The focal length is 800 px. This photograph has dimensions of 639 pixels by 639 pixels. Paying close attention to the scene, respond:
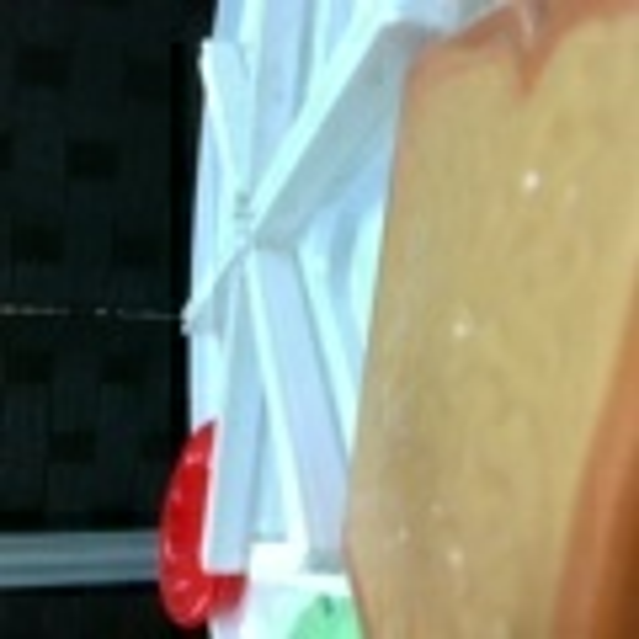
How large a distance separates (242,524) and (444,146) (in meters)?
0.15

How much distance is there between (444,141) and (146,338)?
0.62 metres

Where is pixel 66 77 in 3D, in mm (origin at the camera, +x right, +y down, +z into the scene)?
(-199, -192, 584)

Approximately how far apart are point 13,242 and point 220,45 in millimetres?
445

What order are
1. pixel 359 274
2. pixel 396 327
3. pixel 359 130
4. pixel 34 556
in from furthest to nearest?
pixel 34 556, pixel 359 274, pixel 359 130, pixel 396 327

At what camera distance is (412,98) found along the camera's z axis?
0.11 m

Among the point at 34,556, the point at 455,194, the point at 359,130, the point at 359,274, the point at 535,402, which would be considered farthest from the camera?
the point at 34,556

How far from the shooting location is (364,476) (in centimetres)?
11.8

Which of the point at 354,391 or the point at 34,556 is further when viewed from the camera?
the point at 34,556

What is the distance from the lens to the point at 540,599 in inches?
2.33

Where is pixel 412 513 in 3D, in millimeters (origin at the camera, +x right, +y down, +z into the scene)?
(8, 19, 91)

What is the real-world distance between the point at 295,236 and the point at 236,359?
0.120 ft

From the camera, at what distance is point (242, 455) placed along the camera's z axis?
209 mm

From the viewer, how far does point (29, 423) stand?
0.69 metres

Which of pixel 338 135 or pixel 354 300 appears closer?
pixel 338 135

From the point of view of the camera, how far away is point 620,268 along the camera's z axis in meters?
0.05

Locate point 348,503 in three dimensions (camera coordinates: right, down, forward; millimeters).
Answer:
(0, 26, 130)

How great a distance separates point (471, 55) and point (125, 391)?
645 millimetres

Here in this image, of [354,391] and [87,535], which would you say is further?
[87,535]

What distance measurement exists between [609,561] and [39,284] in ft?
2.13

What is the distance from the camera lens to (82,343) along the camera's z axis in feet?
2.20

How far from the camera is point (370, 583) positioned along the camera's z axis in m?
0.11

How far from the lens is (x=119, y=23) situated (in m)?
0.58
